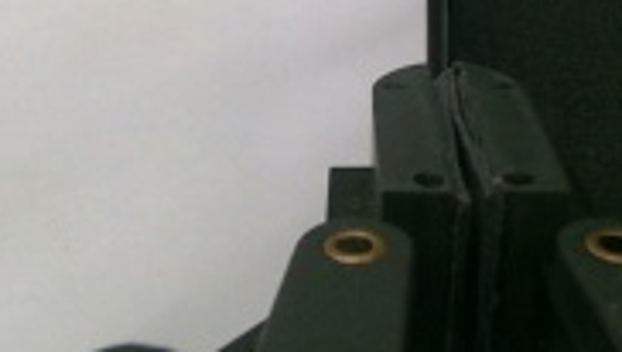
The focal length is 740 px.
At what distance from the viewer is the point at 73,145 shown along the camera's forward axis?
0.272m

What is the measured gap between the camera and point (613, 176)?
0.109 meters

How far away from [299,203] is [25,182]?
9.8cm

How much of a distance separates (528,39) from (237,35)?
0.195 m

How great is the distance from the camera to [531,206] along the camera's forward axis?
0.226ft

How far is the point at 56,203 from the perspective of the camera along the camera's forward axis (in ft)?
0.829

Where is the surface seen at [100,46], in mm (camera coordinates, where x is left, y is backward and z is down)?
(87, -311, -54)

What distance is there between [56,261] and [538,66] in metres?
0.171

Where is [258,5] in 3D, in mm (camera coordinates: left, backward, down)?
(22, -310, -72)

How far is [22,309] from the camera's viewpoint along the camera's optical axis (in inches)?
8.91

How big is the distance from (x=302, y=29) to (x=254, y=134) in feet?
0.193

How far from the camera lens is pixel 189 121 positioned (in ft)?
0.882

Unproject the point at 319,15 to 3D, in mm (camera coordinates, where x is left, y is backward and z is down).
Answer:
(-4, -299, -66)

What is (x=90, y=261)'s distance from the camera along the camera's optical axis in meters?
0.234

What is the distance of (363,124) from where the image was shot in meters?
0.252

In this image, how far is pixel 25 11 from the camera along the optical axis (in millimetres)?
339
